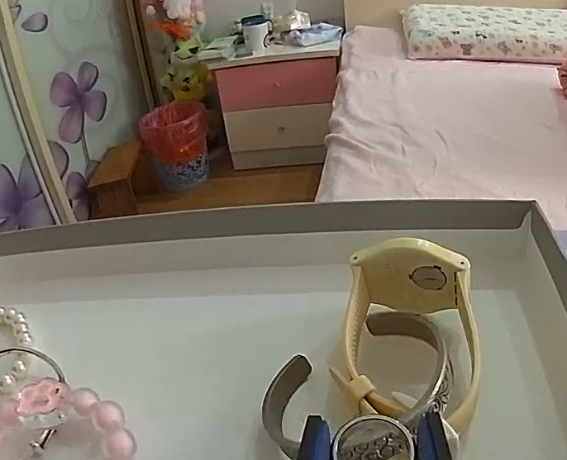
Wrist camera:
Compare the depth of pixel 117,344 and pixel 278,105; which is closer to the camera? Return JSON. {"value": "pixel 117,344"}
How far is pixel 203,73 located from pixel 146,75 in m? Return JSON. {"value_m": 0.35}
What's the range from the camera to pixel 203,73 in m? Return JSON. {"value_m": 1.95}
